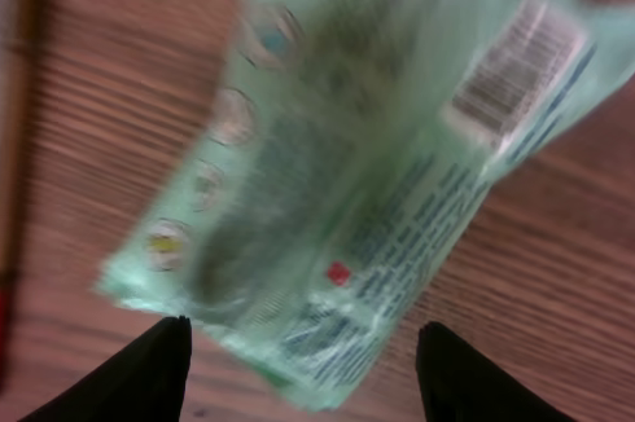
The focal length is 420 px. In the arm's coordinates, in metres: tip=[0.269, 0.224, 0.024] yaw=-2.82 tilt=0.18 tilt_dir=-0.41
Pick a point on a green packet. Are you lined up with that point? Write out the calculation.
Green packet: pixel (417, 64)
Where the gripper would land: (317, 273)
Gap right in the picture ~ 0.023 m
Gap up in the picture ~ 0.060 m
Picture right, in the arm's axes = (cos(yaw), sin(yaw)) = (cos(-2.82), sin(-2.82)) = (-0.949, -0.316)
Picture up, in the arm's axes = (-sin(yaw), cos(yaw)) = (0.316, -0.949)
Move = gap right * picture right + gap up * picture up = 0.023 * (-0.949, -0.316) + 0.060 * (0.316, -0.949) = (-0.003, -0.064) m
Target = tip + move = (0.269, 0.224) + (-0.003, -0.064) = (0.266, 0.160) m
Distance to move = sqrt((-0.003)**2 + (-0.064)**2) = 0.064 m
Lined up (within 0.02 m)? 0.064 >= 0.02, so no
